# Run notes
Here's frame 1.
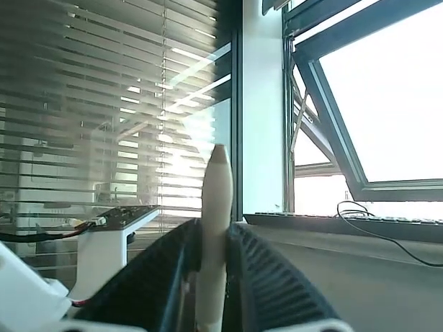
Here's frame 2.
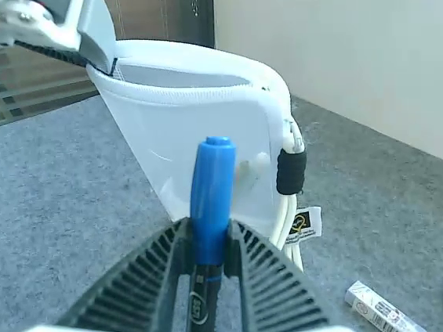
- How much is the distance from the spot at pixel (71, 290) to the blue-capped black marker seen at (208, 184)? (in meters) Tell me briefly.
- I'd say 0.250 m.
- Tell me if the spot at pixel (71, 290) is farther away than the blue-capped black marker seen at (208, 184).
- yep
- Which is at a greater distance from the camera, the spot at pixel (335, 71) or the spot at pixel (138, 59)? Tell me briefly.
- The spot at pixel (335, 71) is the farther one.
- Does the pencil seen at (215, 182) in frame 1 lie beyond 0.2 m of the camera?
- nope
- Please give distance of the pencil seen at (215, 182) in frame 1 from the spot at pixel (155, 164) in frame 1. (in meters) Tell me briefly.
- About 0.603 m apart.
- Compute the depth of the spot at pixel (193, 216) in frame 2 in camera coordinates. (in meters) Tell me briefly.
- It's 0.124 m away.
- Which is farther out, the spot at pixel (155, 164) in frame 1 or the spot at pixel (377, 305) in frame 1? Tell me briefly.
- The spot at pixel (155, 164) in frame 1 is the farther one.
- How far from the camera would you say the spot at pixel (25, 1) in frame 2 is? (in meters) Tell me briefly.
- The camera is 0.141 m from the spot at pixel (25, 1) in frame 2.
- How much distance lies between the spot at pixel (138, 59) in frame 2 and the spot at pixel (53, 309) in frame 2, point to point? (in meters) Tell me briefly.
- My estimate is 0.217 m.
